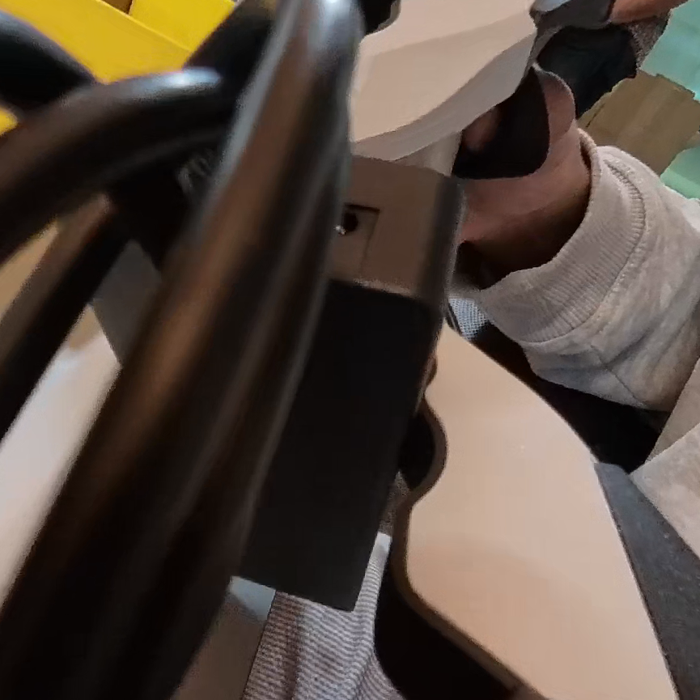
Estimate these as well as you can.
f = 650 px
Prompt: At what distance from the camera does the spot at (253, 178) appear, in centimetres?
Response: 4.5 centimetres

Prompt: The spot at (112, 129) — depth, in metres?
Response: 0.048 metres

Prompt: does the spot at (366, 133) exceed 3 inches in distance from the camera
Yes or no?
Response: Yes

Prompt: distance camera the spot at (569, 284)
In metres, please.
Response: 0.313 metres

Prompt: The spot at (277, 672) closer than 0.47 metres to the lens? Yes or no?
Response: Yes

